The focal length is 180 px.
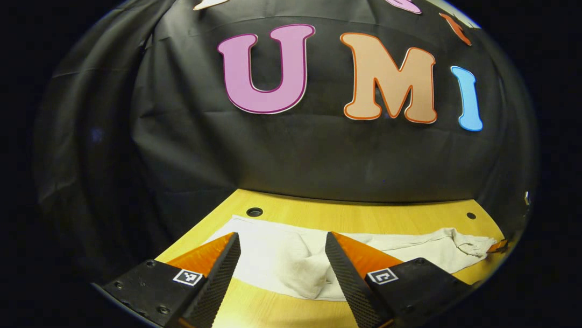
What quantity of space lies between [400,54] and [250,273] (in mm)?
751

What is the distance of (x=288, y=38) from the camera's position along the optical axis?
351 mm

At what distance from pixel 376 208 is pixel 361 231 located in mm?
159

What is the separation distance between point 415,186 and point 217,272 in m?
0.65

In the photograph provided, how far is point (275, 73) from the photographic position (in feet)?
1.39

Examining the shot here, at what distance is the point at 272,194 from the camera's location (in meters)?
0.66

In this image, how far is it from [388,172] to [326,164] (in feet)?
0.70

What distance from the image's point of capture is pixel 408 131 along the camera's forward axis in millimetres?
427

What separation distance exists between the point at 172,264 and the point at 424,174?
0.67m

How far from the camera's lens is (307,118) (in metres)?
0.47

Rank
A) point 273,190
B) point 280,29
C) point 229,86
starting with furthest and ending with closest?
point 273,190, point 229,86, point 280,29

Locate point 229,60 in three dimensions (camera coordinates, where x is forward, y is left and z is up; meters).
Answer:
(0.426, 0.189, 0.372)

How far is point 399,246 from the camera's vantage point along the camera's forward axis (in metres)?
0.35

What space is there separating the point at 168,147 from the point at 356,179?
29.42 inches

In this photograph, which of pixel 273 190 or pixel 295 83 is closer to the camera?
pixel 295 83

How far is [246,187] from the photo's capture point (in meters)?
0.65

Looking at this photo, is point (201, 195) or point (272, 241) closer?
point (272, 241)

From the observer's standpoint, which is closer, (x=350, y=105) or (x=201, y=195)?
(x=350, y=105)

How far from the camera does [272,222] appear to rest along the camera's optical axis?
1.603ft

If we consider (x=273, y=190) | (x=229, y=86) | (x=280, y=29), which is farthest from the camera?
(x=273, y=190)

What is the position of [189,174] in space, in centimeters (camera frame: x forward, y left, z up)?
(62.8, 42.1, -5.1)

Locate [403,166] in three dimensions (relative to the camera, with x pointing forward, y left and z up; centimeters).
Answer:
(47.8, -37.0, -1.2)

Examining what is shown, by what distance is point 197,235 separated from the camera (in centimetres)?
40.8
